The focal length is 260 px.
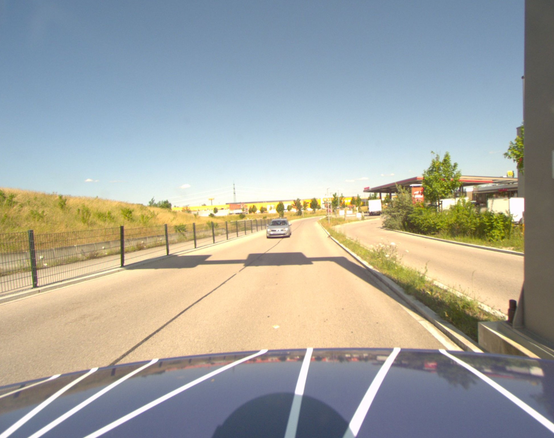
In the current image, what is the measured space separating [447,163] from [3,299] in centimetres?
1970

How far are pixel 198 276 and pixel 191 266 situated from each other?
2.02 meters

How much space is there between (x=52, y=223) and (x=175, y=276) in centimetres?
1601

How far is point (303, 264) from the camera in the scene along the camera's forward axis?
9.16 metres

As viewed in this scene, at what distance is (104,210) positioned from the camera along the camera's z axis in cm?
2684

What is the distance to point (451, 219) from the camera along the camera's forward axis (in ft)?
46.6

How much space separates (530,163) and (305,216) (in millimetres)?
74321

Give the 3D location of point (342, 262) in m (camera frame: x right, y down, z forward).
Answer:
(2.40, 1.58, 9.06)

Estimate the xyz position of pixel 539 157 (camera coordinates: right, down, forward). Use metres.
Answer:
(2.09, -0.49, 1.79)

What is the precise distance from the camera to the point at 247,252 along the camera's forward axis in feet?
43.2

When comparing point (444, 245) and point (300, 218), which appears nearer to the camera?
point (444, 245)

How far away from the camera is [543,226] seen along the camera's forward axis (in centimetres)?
179

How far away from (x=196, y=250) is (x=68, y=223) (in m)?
12.3

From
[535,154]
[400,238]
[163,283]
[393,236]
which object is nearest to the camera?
[535,154]

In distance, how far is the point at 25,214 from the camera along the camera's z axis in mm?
18695

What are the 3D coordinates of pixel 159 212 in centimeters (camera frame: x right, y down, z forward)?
(-1628, -96, 3896)

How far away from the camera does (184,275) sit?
836cm

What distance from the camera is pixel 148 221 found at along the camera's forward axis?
2858 cm

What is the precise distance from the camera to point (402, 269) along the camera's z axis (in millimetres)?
6879

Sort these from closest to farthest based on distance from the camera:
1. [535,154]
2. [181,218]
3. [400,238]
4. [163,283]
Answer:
[535,154], [163,283], [400,238], [181,218]

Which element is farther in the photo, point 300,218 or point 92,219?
point 300,218

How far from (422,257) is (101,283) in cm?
1016

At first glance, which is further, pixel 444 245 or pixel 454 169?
pixel 454 169
